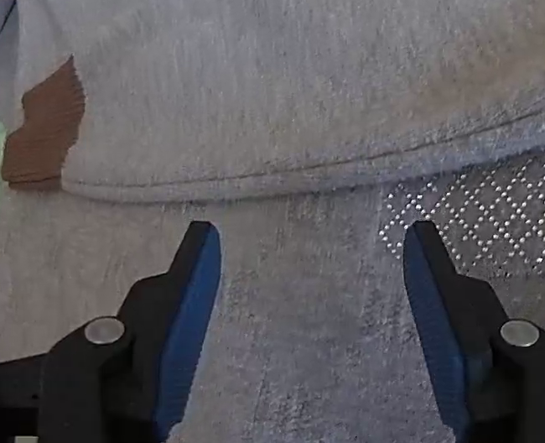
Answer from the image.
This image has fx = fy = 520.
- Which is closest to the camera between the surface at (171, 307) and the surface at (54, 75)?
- The surface at (171, 307).
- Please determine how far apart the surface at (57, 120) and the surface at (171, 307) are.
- 279 mm.
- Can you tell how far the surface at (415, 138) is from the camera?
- 162 mm.
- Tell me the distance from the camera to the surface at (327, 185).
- 192 mm.
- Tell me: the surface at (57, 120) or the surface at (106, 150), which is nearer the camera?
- The surface at (106, 150).
